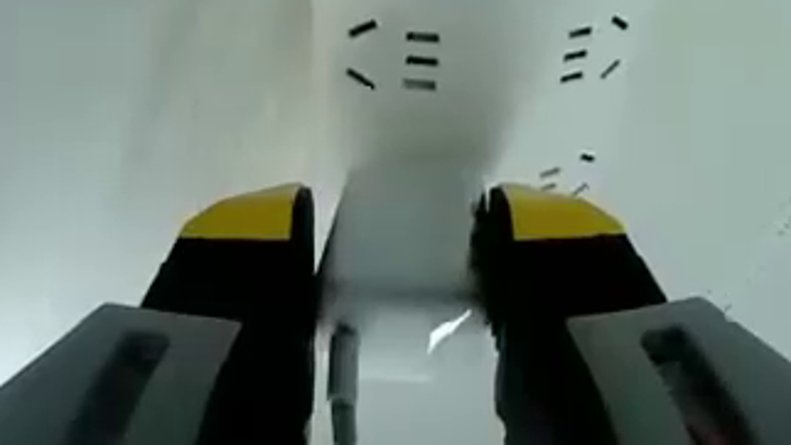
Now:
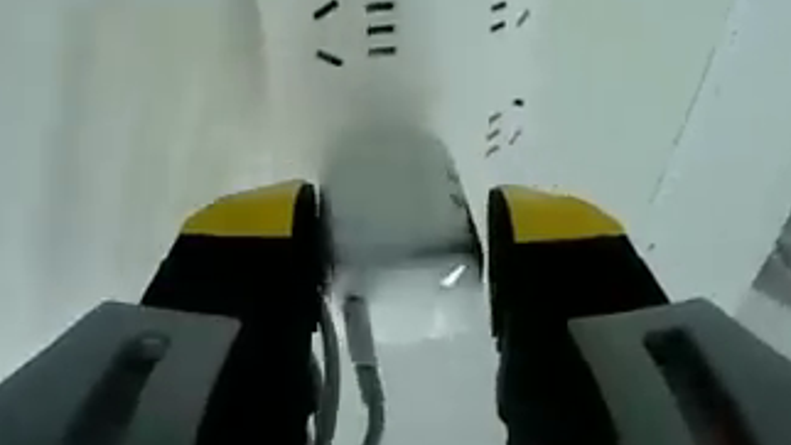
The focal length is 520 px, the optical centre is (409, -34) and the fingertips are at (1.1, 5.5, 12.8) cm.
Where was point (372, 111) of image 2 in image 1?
[401, 147]
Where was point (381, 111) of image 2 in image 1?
[413, 149]
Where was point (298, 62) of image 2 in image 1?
[335, 79]
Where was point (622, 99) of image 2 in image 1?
[724, 164]
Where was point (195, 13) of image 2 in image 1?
[255, 13]
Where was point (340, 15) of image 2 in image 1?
[377, 38]
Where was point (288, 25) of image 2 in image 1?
[329, 39]
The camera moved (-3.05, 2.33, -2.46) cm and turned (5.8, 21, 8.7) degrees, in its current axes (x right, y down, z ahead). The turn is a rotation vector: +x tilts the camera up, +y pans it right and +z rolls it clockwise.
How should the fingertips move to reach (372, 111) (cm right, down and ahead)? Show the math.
Same point in image 1: (401, 147)
Lens distortion: small
With the camera's turn undone = (401, 147) rotated by (-5.8, -21, -8.7) degrees = (232, 238)
Disparity in x = 232 - 372 = -140 px
Pixels from centre = 232 - 409 = -177 px
Depth = (focal length * move right - pixels from centre * move ahead) / disparity = (520 * (-3.05) - (-177) * (-2.46)) / (-140) = (-1586 - 435.42) / (-140) = -2021.42 / (-140) = 14.4 cm
Right of the camera ≈ -1.1 cm
Down from the camera ≈ 4.2 cm
Offset = (right, down, depth) - fingertips = (-1.1, 4.2, 14.4) - (1.1, 5.5, 12.8) = (-2.2, -1.3, 1.6) cm
Between the fingers? no
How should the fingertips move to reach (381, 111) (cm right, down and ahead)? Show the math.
Same point in image 1: (413, 149)
Lens distortion: small
With the camera's turn undone = (413, 149) rotated by (-5.8, -21, -8.7) degrees = (246, 236)
Disparity in x = 246 - 381 = -135 px
Pixels from centre = 246 - 409 = -163 px
Depth = (focal length * move right - pixels from centre * move ahead) / disparity = (520 * (-3.05) - (-163) * (-2.46)) / (-135) = (-1586 - 400.98) / (-135) = -1986.98 / (-135) = 14.7 cm
Right of the camera = (x - centre x) * depth / focal length = (381 - 409) * 14.7 / 520 = -0.8 cm
Down from the camera = (y - centre y) * depth / focal length = (111 - (-34)) * 14.7 / 520 = 4.1 cm
Offset = (right, down, depth) - fingertips = (-0.8, 4.1, 14.7) - (1.1, 5.5, 12.8) = (-1.9, -1.4, 1.9) cm
Between the fingers? no
